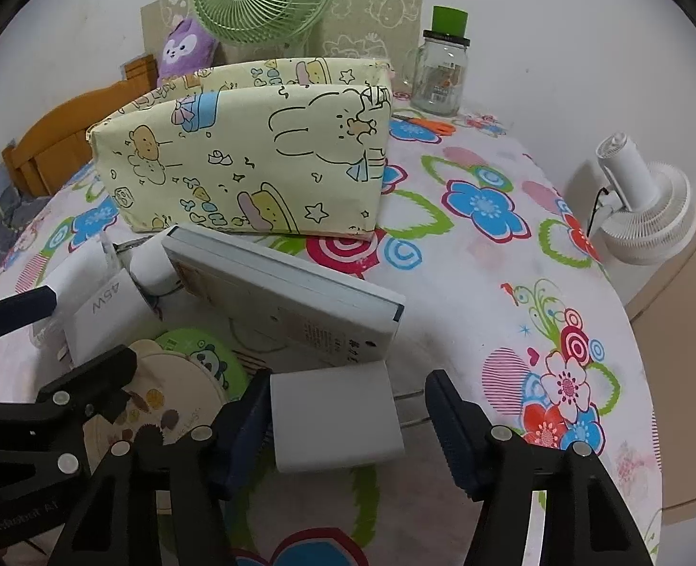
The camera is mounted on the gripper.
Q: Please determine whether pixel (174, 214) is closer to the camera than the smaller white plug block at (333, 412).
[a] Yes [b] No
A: b
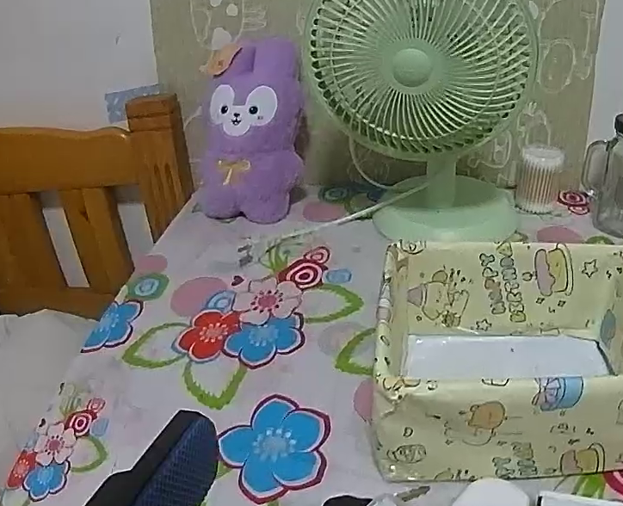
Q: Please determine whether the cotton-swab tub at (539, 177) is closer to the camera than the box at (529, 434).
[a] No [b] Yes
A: a
